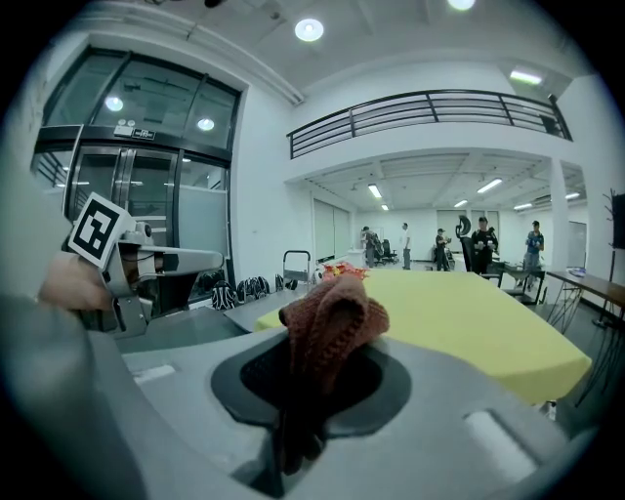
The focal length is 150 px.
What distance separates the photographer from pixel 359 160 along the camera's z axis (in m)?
2.289

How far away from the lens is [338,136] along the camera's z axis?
2.513 meters

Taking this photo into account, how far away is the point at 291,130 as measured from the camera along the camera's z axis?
3.171m

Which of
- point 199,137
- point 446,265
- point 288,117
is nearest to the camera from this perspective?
point 199,137

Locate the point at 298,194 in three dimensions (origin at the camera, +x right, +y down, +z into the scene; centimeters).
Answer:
(-40.7, -147.7, 363.5)

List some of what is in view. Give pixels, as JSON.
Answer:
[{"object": "brown cloth", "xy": [331, 322]}]

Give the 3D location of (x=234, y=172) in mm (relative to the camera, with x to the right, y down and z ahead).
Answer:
(-1426, -1440, 2285)

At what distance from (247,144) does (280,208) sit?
4.875ft

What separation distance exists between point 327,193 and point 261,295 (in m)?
3.912

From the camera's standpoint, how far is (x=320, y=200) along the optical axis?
4650 mm

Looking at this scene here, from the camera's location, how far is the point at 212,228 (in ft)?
7.451

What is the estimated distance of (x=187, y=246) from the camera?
1.937 meters

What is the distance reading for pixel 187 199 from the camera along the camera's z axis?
1.877 meters

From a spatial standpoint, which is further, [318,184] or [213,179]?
[318,184]

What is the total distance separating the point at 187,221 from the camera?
1.902 meters

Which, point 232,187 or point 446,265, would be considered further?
point 446,265

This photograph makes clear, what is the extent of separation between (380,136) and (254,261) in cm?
313.0

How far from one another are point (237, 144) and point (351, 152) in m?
2.090
